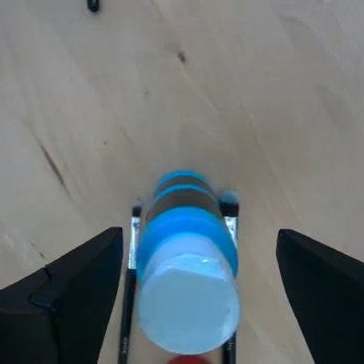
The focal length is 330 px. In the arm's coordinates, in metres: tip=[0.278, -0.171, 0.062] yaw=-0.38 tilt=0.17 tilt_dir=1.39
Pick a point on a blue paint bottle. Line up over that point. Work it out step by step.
Blue paint bottle: pixel (186, 257)
Where the gripper would land: (198, 242)
Gap right in the picture ≈ -0.004 m
Gap up in the picture ≈ 0.006 m (measured in the arm's xy plane; from this camera angle, the point appears below the landing spot)
Picture right, in the arm's axes = (cos(yaw), sin(yaw)) = (cos(-0.38), sin(-0.38)) = (0.929, -0.371)
Picture up, in the arm's axes = (-sin(yaw), cos(yaw)) = (0.371, 0.929)
Move = gap right * picture right + gap up * picture up = -0.004 * (0.929, -0.371) + 0.006 * (0.371, 0.929) = (-0.001, 0.007) m
Goal = tip + move = (0.278, -0.171) + (-0.001, 0.007) = (0.277, -0.164) m
Length of the move = sqrt((-0.001)^2 + 0.007^2) = 0.007 m
Lined up already (within 0.02 m)? 0.007 < 0.02, so yes
